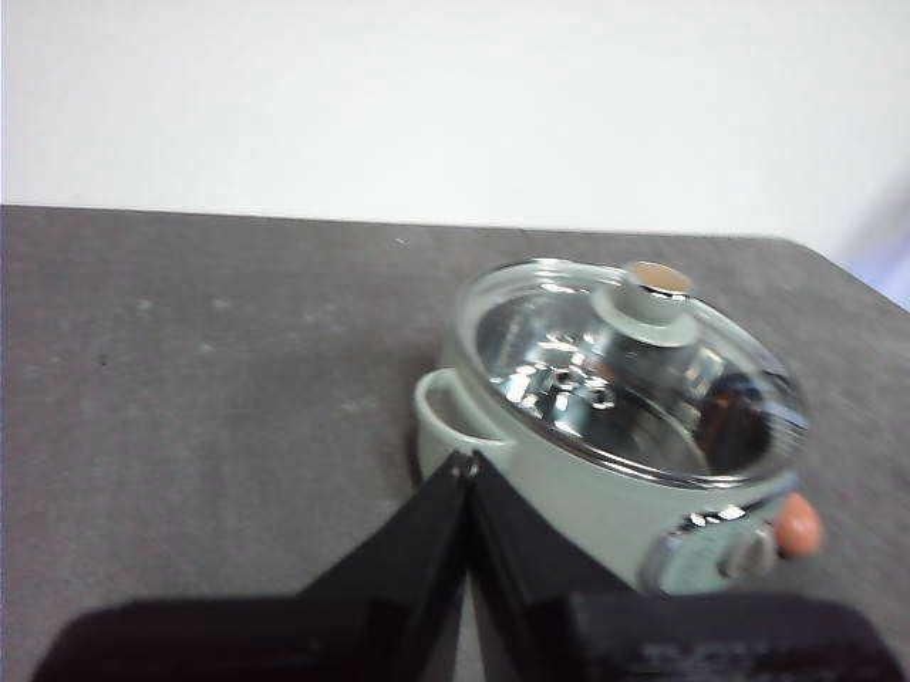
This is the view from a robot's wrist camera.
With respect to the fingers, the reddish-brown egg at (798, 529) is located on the right.
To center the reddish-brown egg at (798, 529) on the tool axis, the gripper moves 248 mm right and 229 mm down.
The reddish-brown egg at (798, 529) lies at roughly 484 mm from the camera.
